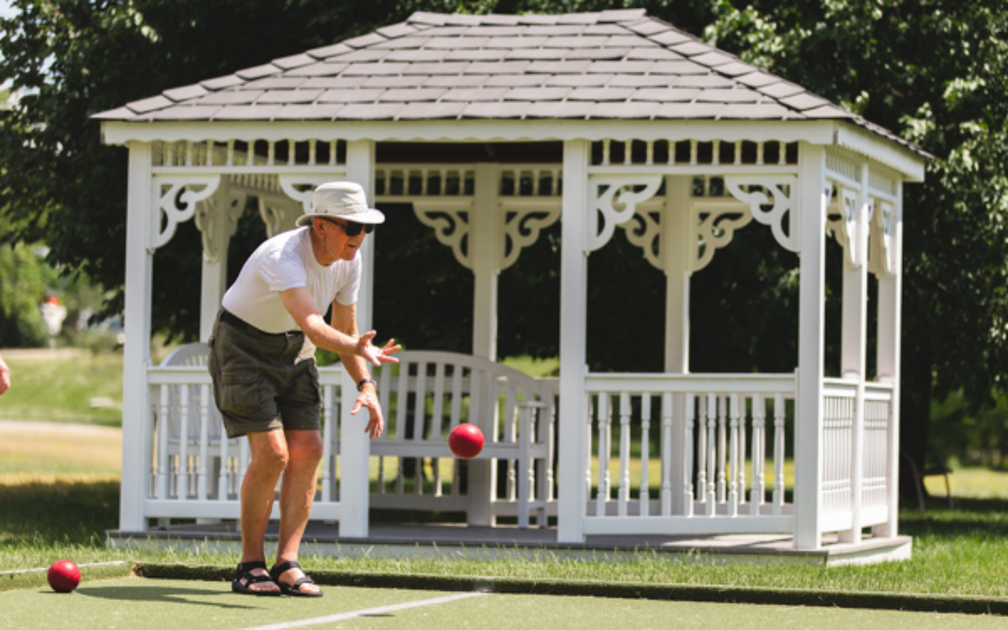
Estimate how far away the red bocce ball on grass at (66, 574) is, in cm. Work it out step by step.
Edges: (47, 576), (80, 576)
Real size ~ 15.1 cm
Size in the image = 80 - 47 = 33 px
Focal length ~ 2890 px
Distance = focal length * real size / size in the image = 2890 * 15.1 / 33 = 1322.4 cm
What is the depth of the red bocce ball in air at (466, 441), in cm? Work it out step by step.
Edges: (448, 440), (484, 440)
Real size ~ 19.5 cm
Size in the image = 484 - 448 = 36 px
Distance = focal length * real size / size in the image = 2890 * 19.5 / 36 = 1565.4 cm
